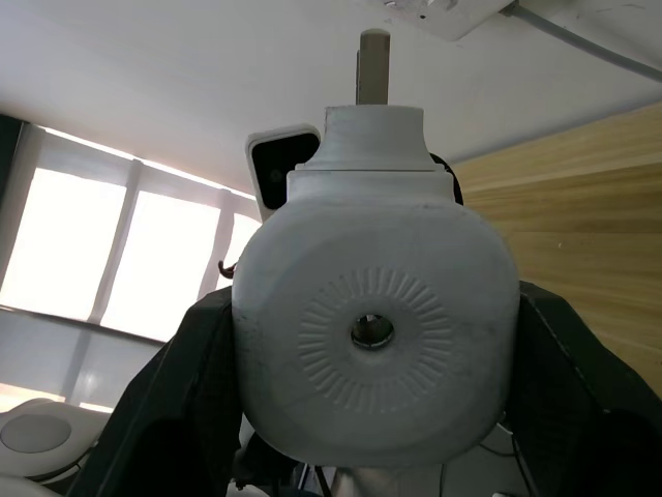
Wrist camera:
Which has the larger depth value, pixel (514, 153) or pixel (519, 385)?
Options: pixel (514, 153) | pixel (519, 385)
pixel (514, 153)

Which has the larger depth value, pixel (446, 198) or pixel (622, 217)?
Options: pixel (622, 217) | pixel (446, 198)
pixel (622, 217)

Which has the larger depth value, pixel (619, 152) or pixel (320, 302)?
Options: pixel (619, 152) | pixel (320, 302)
pixel (619, 152)

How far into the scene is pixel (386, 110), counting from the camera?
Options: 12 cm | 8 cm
8 cm

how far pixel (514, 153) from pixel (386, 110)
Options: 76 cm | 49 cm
49 cm

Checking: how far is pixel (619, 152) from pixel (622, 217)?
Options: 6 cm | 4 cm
6 cm

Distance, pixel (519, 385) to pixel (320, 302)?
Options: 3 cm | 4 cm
4 cm

